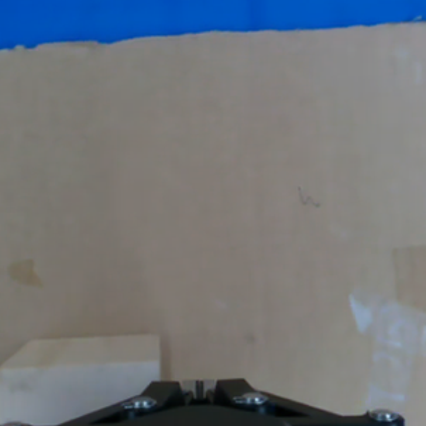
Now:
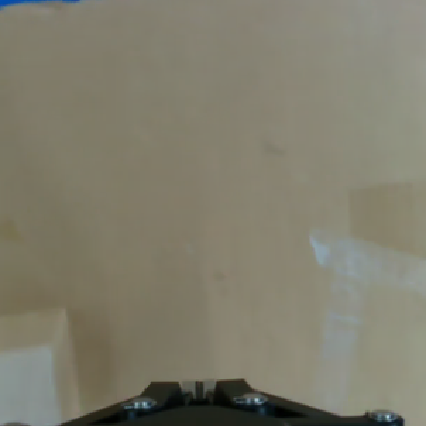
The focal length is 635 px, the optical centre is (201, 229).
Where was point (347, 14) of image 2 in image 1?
[391, 66]
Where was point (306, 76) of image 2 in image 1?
[346, 127]
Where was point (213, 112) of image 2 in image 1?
[247, 159]
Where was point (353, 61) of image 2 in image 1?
[396, 113]
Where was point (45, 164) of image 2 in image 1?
[68, 205]
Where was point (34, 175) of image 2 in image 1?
[56, 216]
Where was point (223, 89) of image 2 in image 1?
[258, 136]
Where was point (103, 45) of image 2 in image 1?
[136, 88]
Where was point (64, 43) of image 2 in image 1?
[96, 83]
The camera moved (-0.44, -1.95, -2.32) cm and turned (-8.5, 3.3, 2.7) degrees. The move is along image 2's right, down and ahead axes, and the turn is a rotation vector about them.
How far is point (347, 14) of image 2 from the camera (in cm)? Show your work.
Match in image 1: (391, 66)
Lens distortion: small
Without the rotation = (391, 66) rotated by (8.5, -3.3, -2.7) degrees = (350, -44)
Shift in y = -44 − 14 = -58 px
Pixels from centre = -44 − 229 = -273 px
Depth = (focal length × move down − pixels from centre × move ahead) ÷ shift = (635 × (-1.95) − (-273) × (-2.32)) ÷ (-58) = (-1238.25 − 633.36) ÷ (-58) = -1871.61 ÷ (-58) = 32.3 cm
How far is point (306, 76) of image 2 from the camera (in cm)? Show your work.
Match in image 1: (346, 127)
Lens distortion: small
Without the rotation = (346, 127) rotated by (8.5, -3.3, -2.7) degrees = (305, 23)
Shift in y = 23 − 76 = -53 px
Pixels from centre = 23 − 229 = -206 px
Depth = (focal length × move down − pixels from centre × move ahead) ÷ shift = (635 × (-1.95) − (-206) × (-2.32)) ÷ (-53) = (-1238.25 − 477.92) ÷ (-53) = -1716.17 ÷ (-53) = 32.4 cm
